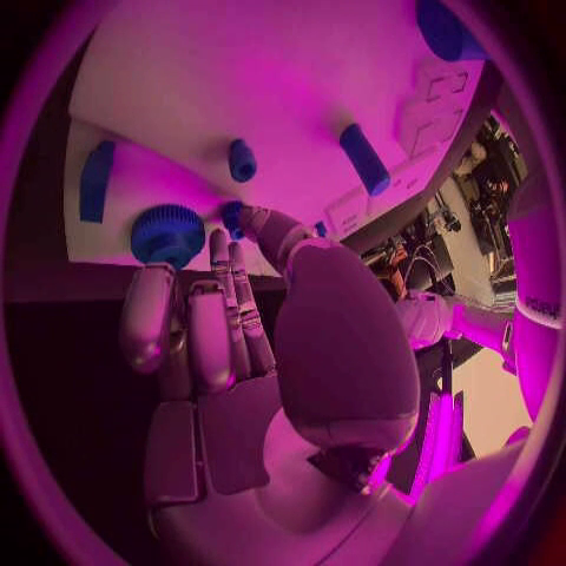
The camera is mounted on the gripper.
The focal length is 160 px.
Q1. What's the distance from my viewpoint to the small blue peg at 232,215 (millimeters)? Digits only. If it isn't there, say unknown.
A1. 110

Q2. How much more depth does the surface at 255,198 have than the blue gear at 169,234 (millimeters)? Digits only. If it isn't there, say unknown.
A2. 22

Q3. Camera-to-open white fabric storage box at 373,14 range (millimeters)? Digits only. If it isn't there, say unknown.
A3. unknown

